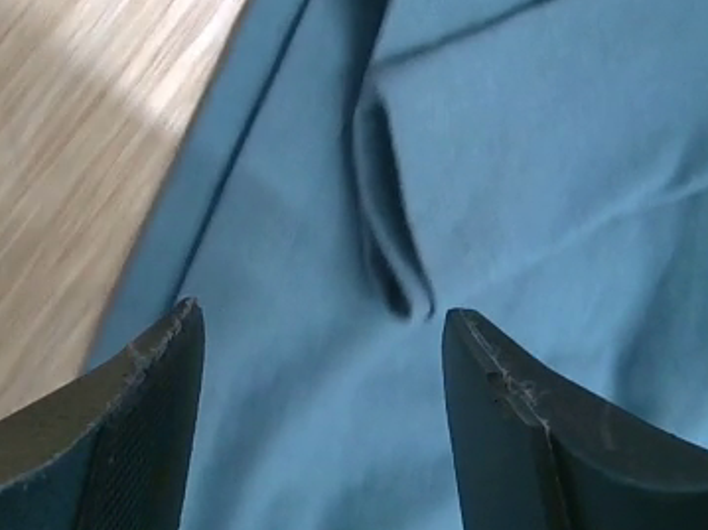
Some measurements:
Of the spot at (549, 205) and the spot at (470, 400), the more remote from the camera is the spot at (549, 205).
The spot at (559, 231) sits 0.22m from the camera.
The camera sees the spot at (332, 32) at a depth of 0.17m.
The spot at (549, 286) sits 0.24m from the camera.
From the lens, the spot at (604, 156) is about 0.22m away.
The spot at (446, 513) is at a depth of 0.23m.
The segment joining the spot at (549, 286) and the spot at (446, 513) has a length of 0.07m.
